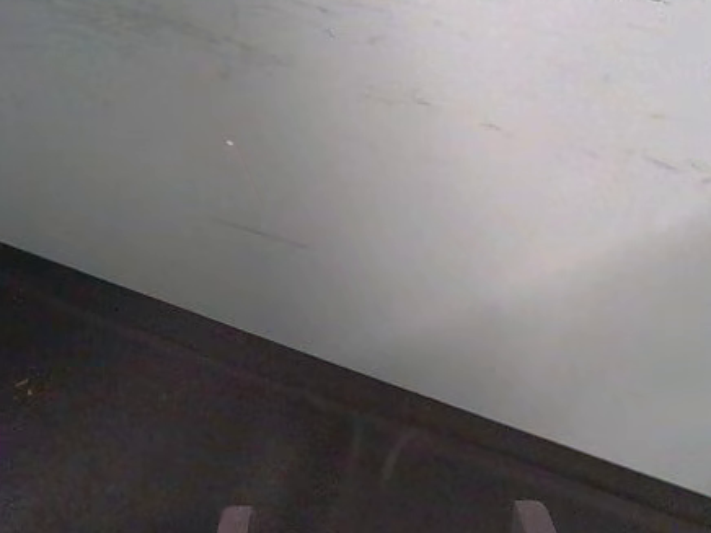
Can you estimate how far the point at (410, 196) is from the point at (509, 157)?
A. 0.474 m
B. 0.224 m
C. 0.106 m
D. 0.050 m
C.

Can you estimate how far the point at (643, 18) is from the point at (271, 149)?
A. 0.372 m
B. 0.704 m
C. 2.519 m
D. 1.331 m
A.

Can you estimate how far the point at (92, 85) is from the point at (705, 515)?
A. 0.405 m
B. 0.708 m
B.

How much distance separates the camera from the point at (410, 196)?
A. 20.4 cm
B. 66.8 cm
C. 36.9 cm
B.

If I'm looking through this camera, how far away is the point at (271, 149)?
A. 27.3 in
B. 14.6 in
A.

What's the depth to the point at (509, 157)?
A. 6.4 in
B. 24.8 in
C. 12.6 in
B.

